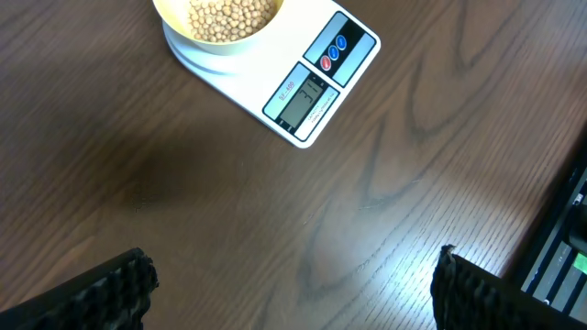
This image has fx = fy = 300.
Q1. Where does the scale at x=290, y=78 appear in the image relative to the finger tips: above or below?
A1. above

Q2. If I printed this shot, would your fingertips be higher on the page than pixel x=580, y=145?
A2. no

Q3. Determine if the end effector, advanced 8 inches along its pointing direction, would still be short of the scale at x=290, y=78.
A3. yes

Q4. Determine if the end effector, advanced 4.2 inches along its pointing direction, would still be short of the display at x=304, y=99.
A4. yes

